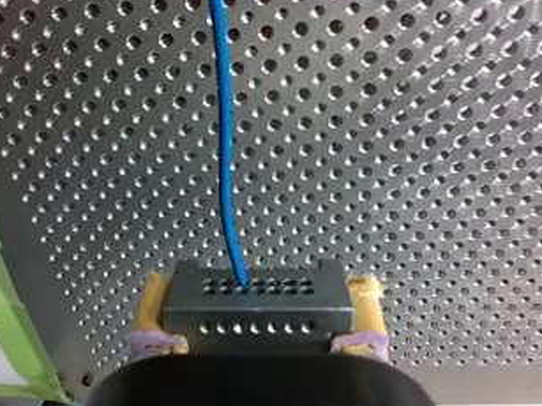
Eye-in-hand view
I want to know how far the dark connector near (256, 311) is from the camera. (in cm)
about 10.9 centimetres
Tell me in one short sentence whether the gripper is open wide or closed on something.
The gripper is closed on something.
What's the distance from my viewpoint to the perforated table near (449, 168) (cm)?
about 36.6 centimetres
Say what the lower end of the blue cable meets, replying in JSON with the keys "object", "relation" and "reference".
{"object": "blue cable", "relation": "lower end in or against", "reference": "dark grey block with rows of holes"}
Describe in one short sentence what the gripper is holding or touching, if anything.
The gripper is holding a dark grey block with rows of holes between its two tan fingers.
